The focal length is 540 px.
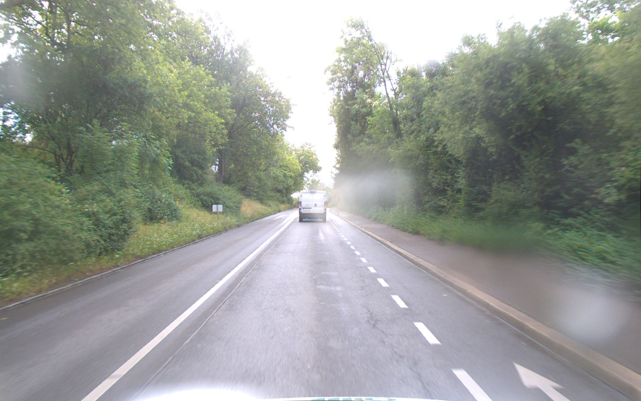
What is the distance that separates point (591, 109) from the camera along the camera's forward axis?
9.88 meters

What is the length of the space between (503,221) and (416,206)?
11633 millimetres

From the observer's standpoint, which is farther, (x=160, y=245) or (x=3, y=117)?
(x=160, y=245)

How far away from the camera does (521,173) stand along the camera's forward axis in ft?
39.4

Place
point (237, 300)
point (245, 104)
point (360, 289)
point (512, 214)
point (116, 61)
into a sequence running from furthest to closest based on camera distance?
point (245, 104) > point (116, 61) > point (512, 214) > point (360, 289) > point (237, 300)

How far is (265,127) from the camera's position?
55.2m

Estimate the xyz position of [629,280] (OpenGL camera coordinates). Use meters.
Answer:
(4.04, -1.05, -7.16)

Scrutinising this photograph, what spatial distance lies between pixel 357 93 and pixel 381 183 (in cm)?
866

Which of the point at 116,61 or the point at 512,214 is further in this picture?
the point at 116,61

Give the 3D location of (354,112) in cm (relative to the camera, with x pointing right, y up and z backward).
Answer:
(241, 667, -4476)

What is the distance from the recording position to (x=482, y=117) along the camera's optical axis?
11888 mm

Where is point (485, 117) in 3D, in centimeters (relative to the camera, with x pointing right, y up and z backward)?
(357, 169, -1203)

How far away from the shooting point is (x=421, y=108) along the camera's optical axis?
66.5ft

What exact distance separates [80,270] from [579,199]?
426 inches

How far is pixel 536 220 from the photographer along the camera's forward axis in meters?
12.1

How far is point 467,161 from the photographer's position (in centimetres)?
1685

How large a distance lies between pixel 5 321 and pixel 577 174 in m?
10.3

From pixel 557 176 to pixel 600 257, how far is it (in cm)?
345

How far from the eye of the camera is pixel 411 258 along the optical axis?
563 inches

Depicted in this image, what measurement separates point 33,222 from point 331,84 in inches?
1577

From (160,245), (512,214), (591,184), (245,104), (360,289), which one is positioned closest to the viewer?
(360,289)

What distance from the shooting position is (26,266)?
1027 centimetres

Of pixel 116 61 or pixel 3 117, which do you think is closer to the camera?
pixel 3 117
